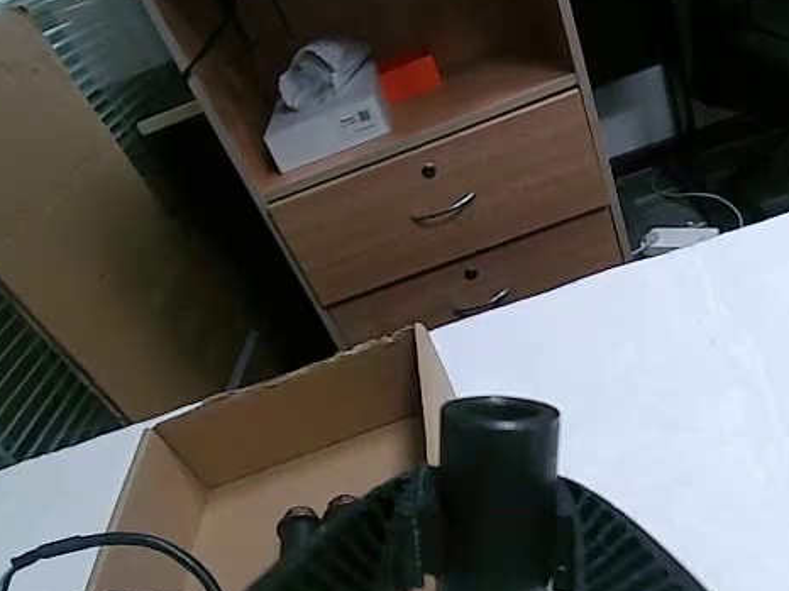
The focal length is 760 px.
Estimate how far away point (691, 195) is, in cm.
142.6
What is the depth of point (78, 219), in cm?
95.9
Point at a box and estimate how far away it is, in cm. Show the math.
Position in the image: (302, 136)
Edges: (266, 140), (382, 96)
Size in the image = sqrt((382 - 266)^2 + (140 - 96)^2) = 124 px
Physical size ≈ 15.6 cm
Depth = focal length * physical size / size in the image = 760 * 15.6 / 124 = 95.6 cm
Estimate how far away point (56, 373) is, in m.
0.879
